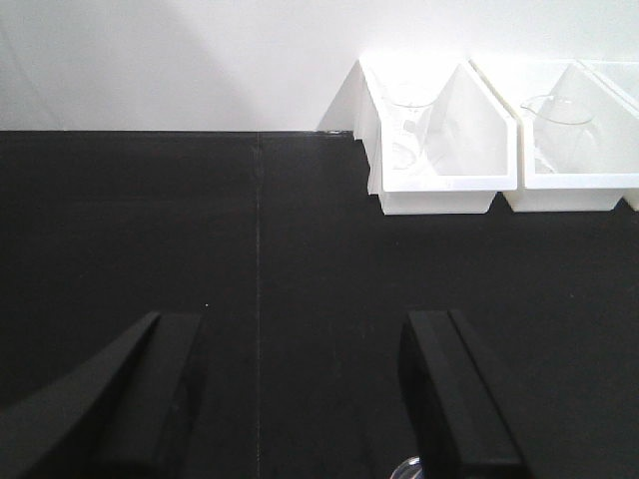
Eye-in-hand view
- I want to know how far point (x=169, y=403) is from the camera. No need to be exact.
- about 8 centimeters
- how far away is point (x=596, y=170) from point (x=56, y=89)
No need to be exact.
- about 71 centimeters
- At what distance from the camera does point (x=242, y=235) appear? No need to be exact.
- about 55 centimeters
- Give the depth of point (x=596, y=170) relative to the camera. No need to be exact.
- about 62 centimeters
- What's the camera depth reading for point (x=65, y=196)? No need to be exact.
- about 59 centimeters
- Quick check: how far is point (x=169, y=403) from point (x=572, y=251)? No need to be exact.
- about 57 centimeters
